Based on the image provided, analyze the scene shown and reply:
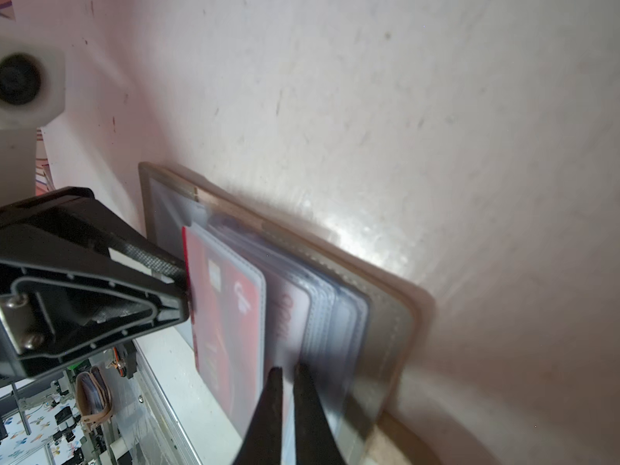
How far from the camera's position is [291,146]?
7.9 centimetres

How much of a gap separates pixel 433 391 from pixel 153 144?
0.538 feet

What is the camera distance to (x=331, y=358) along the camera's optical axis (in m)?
0.084

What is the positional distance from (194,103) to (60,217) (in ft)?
0.297

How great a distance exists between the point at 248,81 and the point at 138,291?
9.7 cm

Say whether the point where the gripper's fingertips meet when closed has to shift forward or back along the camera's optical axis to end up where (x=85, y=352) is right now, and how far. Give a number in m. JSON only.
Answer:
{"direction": "forward", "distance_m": 0.023}

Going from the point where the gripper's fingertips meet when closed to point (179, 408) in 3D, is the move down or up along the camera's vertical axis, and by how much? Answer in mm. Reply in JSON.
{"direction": "down", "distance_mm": 107}

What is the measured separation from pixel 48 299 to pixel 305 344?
11.9cm

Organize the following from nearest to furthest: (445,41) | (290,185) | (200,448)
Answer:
(445,41), (290,185), (200,448)

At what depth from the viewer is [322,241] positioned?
8.4cm

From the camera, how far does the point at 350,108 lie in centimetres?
6.5

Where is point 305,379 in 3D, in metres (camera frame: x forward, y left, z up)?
(0.084, 0.002, -0.044)

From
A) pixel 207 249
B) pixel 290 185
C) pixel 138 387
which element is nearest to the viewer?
pixel 290 185

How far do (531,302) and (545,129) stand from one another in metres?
0.031

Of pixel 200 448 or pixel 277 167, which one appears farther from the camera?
pixel 200 448

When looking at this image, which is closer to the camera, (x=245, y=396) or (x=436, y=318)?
(x=436, y=318)

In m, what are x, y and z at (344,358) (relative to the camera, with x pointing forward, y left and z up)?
(0.081, -0.010, -0.036)

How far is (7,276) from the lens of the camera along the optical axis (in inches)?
3.74

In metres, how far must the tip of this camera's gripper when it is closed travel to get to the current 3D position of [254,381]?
0.020

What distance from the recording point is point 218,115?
9.6 centimetres

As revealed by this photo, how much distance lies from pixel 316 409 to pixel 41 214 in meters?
0.147

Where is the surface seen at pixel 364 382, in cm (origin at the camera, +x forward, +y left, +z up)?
(8.0, -1.6, -4.2)

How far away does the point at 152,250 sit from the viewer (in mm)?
126

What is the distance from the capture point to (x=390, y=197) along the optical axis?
6.7 centimetres

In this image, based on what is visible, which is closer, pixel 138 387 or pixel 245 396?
pixel 245 396

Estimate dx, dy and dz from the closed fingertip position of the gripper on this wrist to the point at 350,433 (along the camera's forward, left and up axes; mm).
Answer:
(-7, -22, -12)

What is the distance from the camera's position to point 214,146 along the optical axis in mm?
103
